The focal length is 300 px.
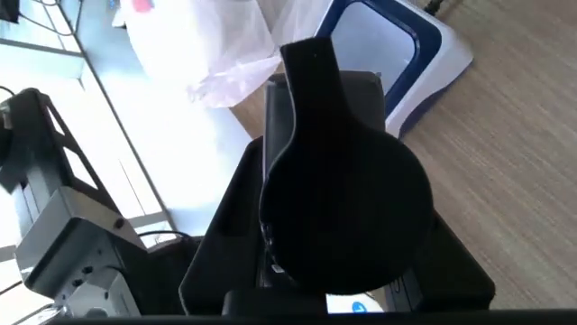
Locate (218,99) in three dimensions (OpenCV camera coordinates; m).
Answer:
(-0.078, -0.068, 0.332)

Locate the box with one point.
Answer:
(365,97)

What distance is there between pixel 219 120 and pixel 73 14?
2.233 m

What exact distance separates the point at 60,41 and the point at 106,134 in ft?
3.701

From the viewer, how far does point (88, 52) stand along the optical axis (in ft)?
8.593

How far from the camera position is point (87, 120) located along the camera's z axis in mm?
2387

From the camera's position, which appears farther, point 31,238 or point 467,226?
point 31,238

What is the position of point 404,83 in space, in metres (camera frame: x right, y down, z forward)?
(0.072, -0.047, 0.182)

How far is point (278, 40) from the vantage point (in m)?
0.306

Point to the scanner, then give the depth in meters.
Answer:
[398, 45], 0.181 meters

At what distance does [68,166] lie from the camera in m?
0.389

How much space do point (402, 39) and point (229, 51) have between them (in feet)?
0.694

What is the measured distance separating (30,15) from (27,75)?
74.6 centimetres

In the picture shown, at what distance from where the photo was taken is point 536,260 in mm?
191

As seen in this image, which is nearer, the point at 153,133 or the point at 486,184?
the point at 486,184

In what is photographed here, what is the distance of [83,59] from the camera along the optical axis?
2.597 meters

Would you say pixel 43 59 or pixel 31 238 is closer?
pixel 31 238

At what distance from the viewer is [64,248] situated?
361 millimetres

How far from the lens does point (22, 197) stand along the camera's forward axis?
1.322ft
